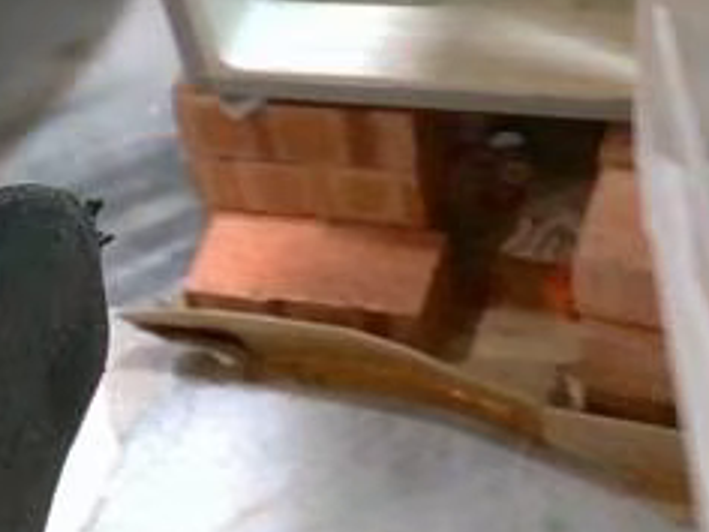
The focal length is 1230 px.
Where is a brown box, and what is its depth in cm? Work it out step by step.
Pixel: (368, 278)
Endpoints: (195, 263), (443, 290)
Size in the image = √((443 - 195)² + (290 - 263)²) = 249 px
Physical size ≈ 20.9 cm
Depth = focal length × physical size / size in the image = 1230 × 20.9 / 249 = 103.2 cm
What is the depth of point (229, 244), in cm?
103.2
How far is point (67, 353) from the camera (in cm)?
9.2
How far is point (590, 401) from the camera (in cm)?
89.1
